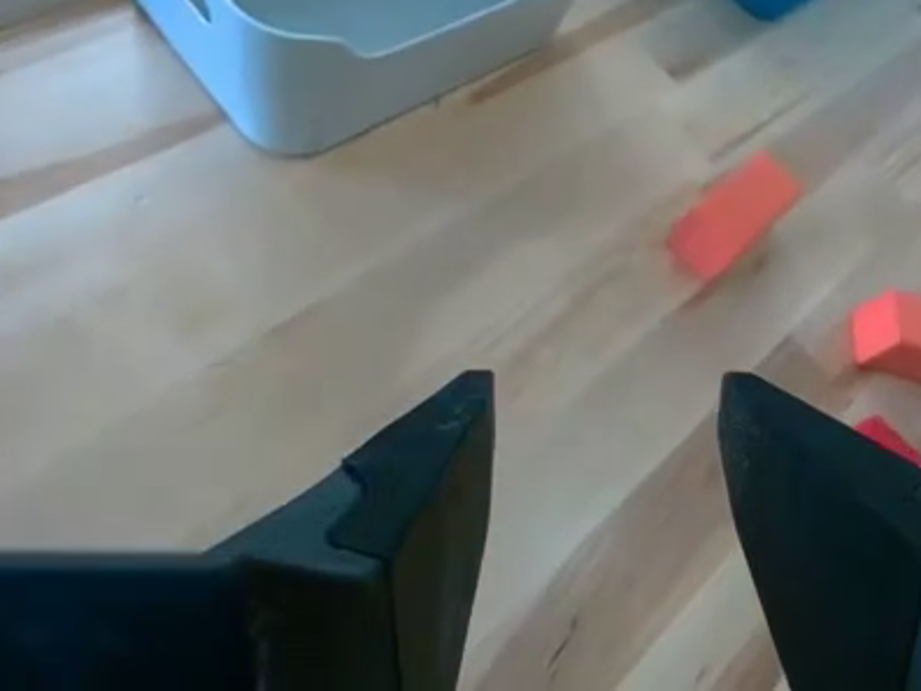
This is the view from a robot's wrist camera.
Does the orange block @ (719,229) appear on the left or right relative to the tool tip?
right
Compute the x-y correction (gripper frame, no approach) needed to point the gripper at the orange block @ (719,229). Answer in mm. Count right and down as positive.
64, 38
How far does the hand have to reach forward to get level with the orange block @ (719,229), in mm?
227
